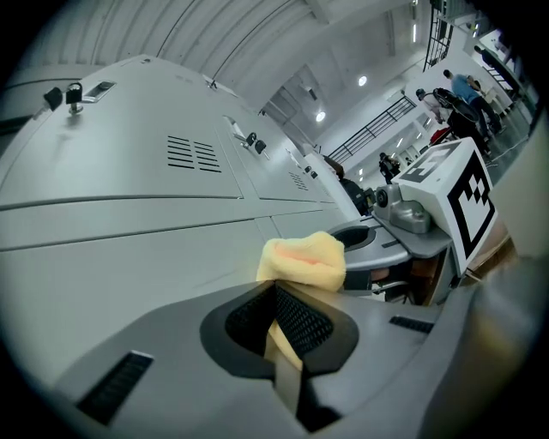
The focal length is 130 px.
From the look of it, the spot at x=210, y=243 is 105 millimetres from the camera.
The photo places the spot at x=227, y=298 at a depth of 71 millimetres.
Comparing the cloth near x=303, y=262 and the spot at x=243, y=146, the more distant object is the spot at x=243, y=146.
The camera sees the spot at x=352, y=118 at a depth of 4392 millimetres.
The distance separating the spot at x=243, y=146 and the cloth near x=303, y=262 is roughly 256 millimetres.
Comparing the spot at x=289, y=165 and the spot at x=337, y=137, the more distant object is the spot at x=337, y=137.
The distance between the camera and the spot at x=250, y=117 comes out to 451 millimetres.
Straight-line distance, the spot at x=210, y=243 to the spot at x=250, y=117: 559 millimetres.
